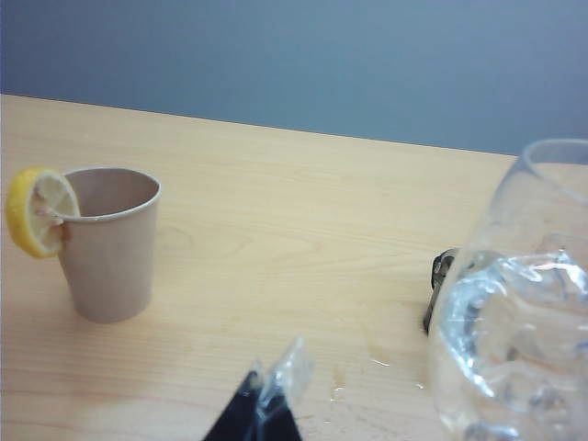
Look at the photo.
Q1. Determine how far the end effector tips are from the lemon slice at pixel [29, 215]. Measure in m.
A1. about 0.194 m

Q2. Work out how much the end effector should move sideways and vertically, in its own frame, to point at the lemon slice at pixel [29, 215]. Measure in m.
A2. 0.139 m left / 0.027 m down

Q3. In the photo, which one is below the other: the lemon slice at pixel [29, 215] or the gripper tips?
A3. the gripper tips

